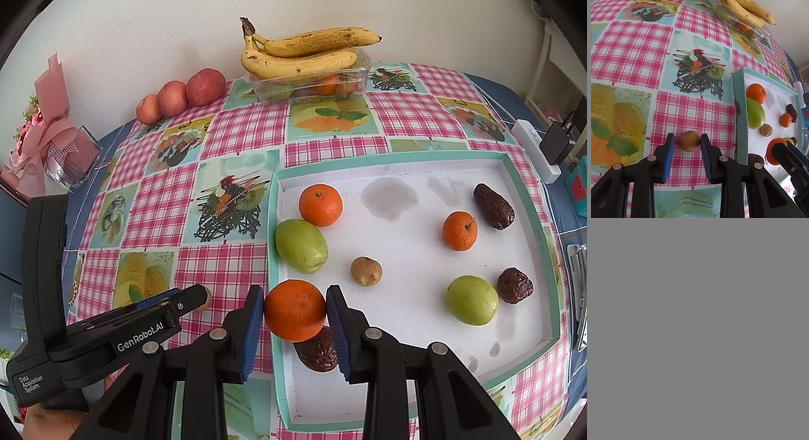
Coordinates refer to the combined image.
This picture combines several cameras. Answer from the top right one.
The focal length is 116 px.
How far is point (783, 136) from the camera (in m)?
0.209
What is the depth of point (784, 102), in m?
0.240
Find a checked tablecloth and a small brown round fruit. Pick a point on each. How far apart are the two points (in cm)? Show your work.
Checked tablecloth: pixel (624, 52), depth: about 13.8 cm
Small brown round fruit: pixel (689, 141), depth: about 11.7 cm
Gap in the image plane: about 14.8 cm
Depth gap = 13.8 - 11.7 = 2.1 cm
Straight-line distance = sqrt(gap in the image plane^2 + depth gap^2) = sqrt(14.8^2 + 2.1^2) = 14.9 cm
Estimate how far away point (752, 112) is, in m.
0.146
